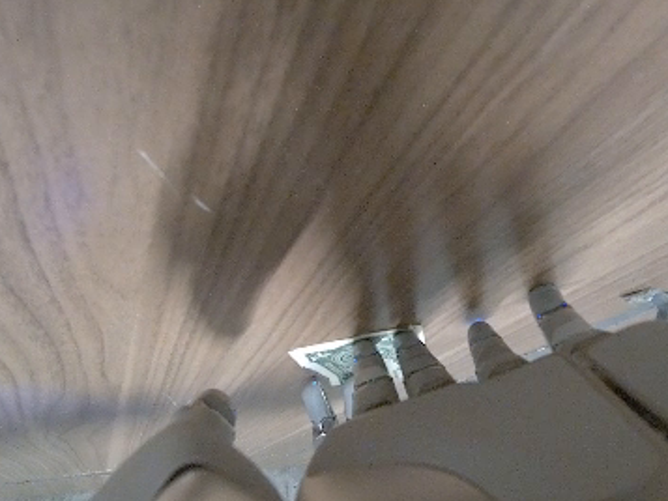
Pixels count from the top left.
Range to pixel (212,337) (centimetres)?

Approximately 20.9 cm.

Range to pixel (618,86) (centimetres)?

Approximately 9.9 cm.

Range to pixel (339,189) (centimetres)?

Approximately 12.0 cm.

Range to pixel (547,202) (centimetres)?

Approximately 14.2 cm.

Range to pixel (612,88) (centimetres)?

Approximately 10.0 cm.

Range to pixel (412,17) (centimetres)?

Approximately 7.8 cm.

